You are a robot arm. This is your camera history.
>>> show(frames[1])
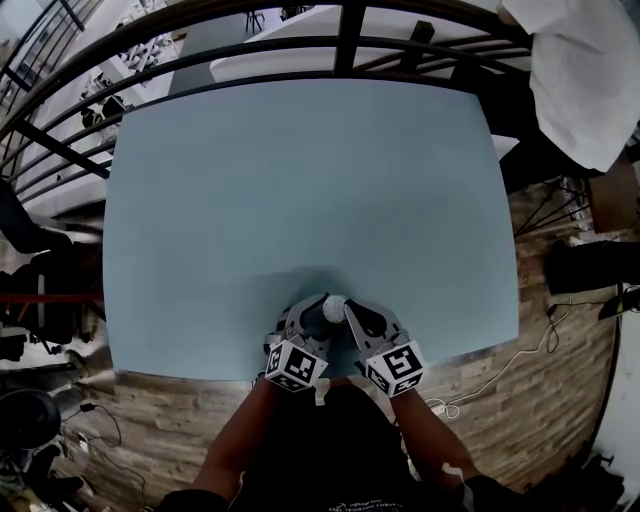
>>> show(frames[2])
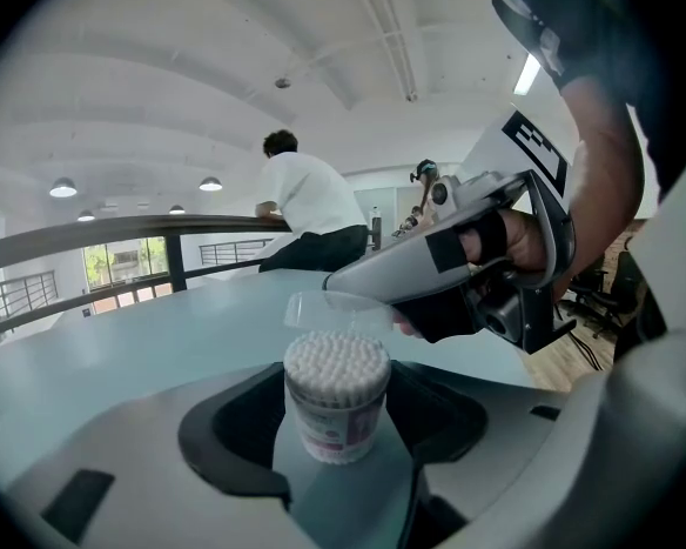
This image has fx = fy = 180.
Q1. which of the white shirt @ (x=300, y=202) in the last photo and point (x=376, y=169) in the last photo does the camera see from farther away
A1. Point (x=376, y=169) in the last photo

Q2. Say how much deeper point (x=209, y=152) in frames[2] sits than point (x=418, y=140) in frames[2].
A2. 0.82 m

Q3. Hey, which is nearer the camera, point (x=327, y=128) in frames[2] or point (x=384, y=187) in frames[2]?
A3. Point (x=327, y=128) in frames[2]

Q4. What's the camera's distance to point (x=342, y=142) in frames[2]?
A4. 2.92 m

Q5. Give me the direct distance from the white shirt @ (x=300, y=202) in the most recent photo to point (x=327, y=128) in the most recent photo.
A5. 3.27 m

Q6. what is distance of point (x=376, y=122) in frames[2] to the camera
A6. 2.60 m

